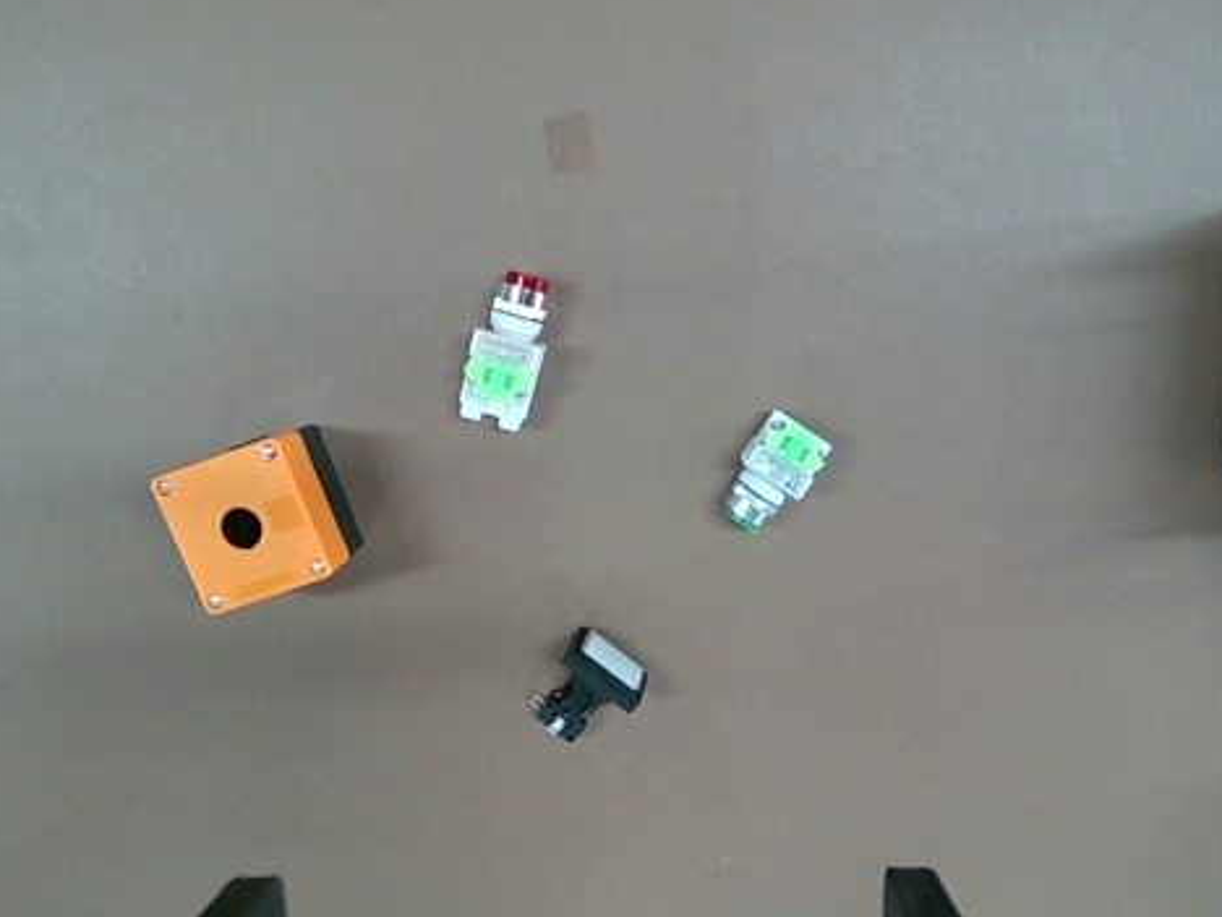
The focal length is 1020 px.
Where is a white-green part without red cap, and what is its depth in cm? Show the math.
Pixel: (784, 461)
Opposite edges: (737, 524), (806, 425)
Apparent size = √((806 - 737)² + (524 - 425)²) = 121 px
Physical size ≈ 6.6 cm
Depth = focal length × physical size / apparent size = 1020 × 6.6 / 121 = 55.6 cm
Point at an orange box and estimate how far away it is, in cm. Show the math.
Pixel: (262, 521)
Opposite edges: (179, 550), (343, 490)
Apparent size = √((343 - 179)² + (550 - 490)²) = 175 px
Physical size ≈ 8.9 cm
Depth = focal length × physical size / apparent size = 1020 × 8.9 / 175 = 51.9 cm
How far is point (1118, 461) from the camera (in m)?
0.577
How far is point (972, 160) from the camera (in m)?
0.542
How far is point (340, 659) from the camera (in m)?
0.599
